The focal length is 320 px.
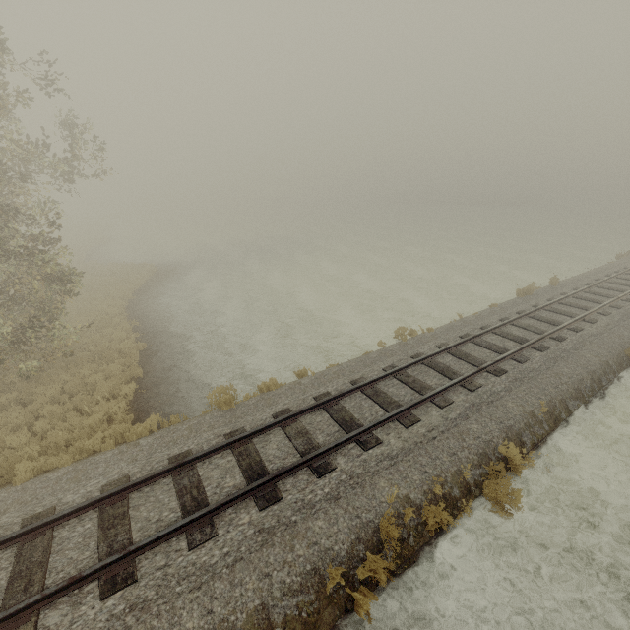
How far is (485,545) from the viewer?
264 inches

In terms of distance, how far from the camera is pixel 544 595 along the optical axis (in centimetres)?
589

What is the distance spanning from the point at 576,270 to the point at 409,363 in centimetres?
2334

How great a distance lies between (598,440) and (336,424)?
7.96 m

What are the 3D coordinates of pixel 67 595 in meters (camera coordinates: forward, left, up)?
(5.30, 4.16, -4.71)

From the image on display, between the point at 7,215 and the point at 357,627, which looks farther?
the point at 7,215

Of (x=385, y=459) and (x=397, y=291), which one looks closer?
(x=385, y=459)

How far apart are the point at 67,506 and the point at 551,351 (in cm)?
1525

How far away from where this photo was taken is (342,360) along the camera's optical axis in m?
13.7

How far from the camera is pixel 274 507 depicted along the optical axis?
6.57 metres

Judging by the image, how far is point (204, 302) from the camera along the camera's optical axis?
20.3 m

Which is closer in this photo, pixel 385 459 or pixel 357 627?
pixel 357 627

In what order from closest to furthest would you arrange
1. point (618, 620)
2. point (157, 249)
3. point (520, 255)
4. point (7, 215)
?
point (618, 620) < point (7, 215) < point (520, 255) < point (157, 249)

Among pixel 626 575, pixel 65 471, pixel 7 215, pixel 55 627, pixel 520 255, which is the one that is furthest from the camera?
pixel 520 255

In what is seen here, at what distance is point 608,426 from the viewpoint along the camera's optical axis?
993cm

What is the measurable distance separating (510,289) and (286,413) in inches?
769

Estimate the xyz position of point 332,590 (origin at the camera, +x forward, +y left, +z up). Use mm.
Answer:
(5566, -304, -4862)

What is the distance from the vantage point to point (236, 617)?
5078mm

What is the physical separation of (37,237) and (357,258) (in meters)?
24.2

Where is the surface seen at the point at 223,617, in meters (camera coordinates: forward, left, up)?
(5.07, 1.46, -4.87)

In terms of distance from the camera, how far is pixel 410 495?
689 centimetres

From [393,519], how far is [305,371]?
6403mm
